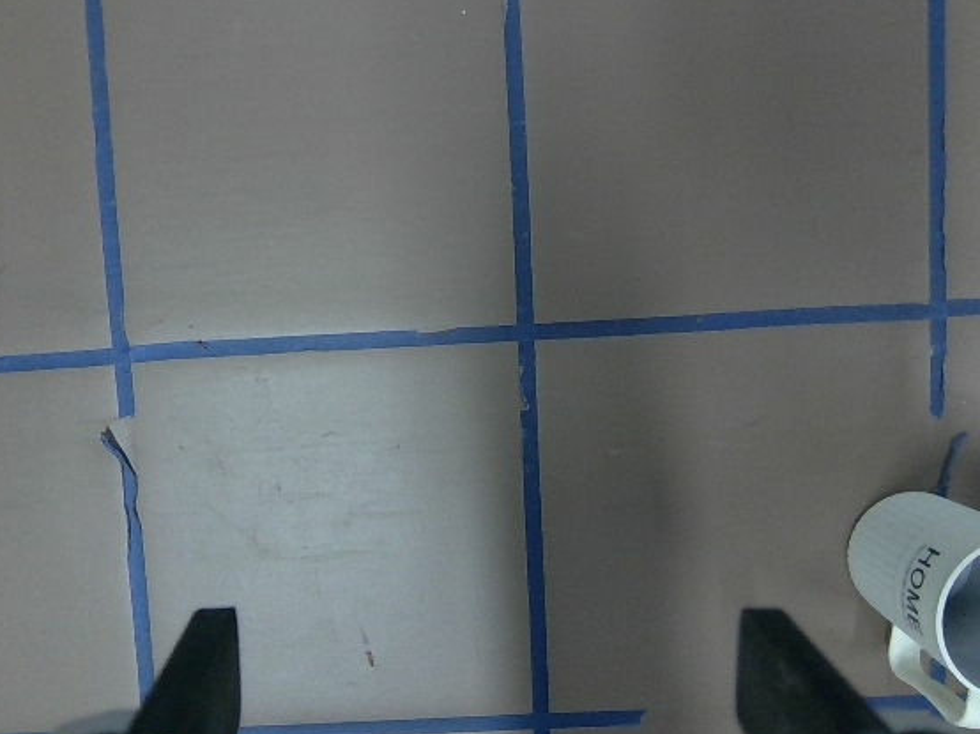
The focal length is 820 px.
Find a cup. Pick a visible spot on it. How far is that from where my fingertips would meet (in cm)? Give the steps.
Where the fingertips would meet: pixel (482, 627), depth ≈ 16.0 cm
Cup: pixel (915, 543), depth ≈ 43.9 cm
Forward = object depth - fingertip depth = 43.9 - 16.0 = 27.9 cm
Right of the fingertips ≈ 25.4 cm
Down from the fingertips ≈ 5.7 cm
Total distance = √(forward² + right² + down²) = √(27.9² + 25.4² + 5.7²) = 38.2 cm
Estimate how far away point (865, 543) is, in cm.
47.3
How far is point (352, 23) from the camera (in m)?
0.47
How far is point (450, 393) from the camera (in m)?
0.49
